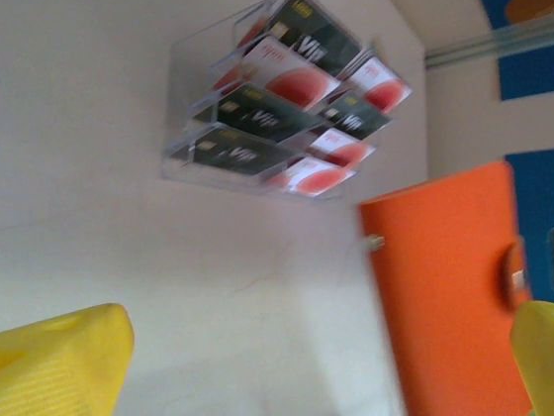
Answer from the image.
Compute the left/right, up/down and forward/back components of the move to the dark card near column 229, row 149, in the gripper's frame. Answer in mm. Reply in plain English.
The TCP reaches the dark card near column 229, row 149 after a tool-frame translation of 65 millimeters to the left, 32 millimeters down and 196 millimeters forward.
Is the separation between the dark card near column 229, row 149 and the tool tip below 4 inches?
no
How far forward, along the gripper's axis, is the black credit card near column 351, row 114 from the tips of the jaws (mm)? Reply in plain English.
Only counting the approach direction, the black credit card near column 351, row 114 is forward of the fingertip plane by 268 millimeters.
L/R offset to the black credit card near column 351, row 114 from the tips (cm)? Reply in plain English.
With respect to the gripper tips, the lateral displacement of the black credit card near column 351, row 114 is 3.0 centimeters to the right.
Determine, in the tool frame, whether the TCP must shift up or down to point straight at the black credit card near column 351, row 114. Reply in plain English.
For pointing at the black credit card near column 351, row 114, the required vertical shift in the tool frame is down.
